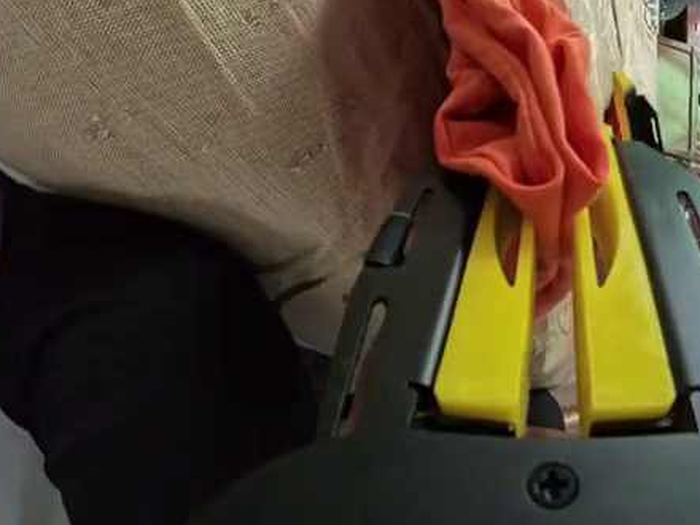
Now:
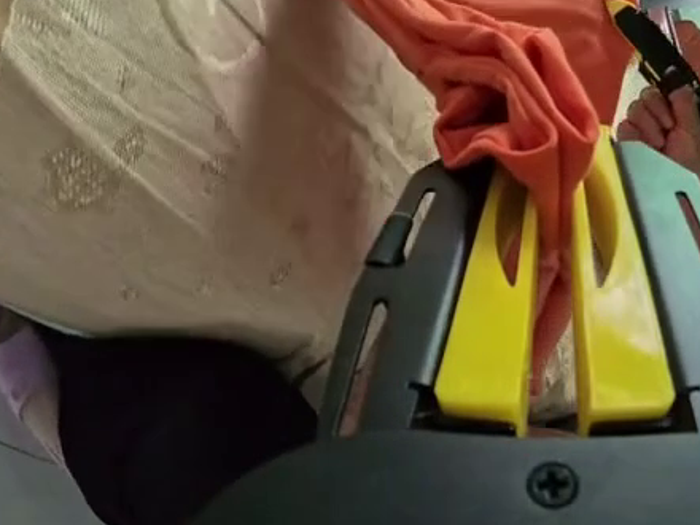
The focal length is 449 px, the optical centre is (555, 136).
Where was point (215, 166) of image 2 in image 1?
out of view
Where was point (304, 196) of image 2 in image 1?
[357, 67]
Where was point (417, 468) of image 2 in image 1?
on the gripper
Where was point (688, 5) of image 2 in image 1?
out of view
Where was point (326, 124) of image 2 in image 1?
out of view
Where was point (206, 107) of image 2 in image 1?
out of view
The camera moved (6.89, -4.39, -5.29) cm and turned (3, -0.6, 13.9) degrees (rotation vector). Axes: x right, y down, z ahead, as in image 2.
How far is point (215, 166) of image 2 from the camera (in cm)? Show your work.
Same point in image 1: out of view, so can't triangulate
Depth ≈ 23.6 cm
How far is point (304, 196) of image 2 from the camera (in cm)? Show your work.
Same point in image 1: (357, 67)
Lens distortion: too large to triangulate
Depth ≈ 30.9 cm
